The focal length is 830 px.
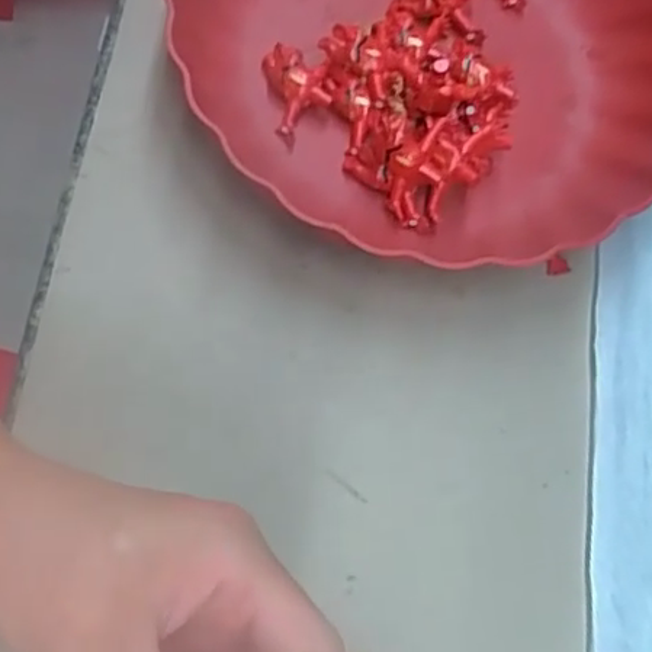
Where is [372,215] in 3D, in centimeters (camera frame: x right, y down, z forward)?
(2.1, -5.2, 40.1)

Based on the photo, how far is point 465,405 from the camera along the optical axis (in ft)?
1.24

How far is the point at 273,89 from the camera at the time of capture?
0.41 m

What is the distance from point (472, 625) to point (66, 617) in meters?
0.20

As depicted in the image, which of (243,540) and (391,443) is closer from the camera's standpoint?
(243,540)

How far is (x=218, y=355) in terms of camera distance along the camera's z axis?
36.9 centimetres

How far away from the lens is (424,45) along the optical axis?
16.65 inches

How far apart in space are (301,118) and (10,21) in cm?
93.8

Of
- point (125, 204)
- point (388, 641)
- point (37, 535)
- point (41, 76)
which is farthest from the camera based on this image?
point (41, 76)

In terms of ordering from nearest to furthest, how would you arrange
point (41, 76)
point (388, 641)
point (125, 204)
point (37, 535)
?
point (37, 535) < point (388, 641) < point (125, 204) < point (41, 76)

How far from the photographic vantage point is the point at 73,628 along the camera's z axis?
201 millimetres

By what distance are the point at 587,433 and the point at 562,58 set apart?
0.653ft

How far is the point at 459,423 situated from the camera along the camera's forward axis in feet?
1.23

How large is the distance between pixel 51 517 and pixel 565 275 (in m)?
0.28

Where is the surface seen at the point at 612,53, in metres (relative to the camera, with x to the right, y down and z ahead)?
(0.140, -0.136, 0.443)

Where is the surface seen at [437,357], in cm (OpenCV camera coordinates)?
(4.9, 1.5, 38.3)

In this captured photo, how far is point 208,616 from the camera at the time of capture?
22.0 cm

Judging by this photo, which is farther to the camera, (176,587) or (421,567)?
(421,567)

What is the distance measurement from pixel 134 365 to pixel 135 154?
0.333 feet

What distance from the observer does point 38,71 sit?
48.17 inches

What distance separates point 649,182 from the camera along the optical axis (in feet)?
1.25

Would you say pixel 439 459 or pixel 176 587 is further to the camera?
pixel 439 459

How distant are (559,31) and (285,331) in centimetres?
22.4
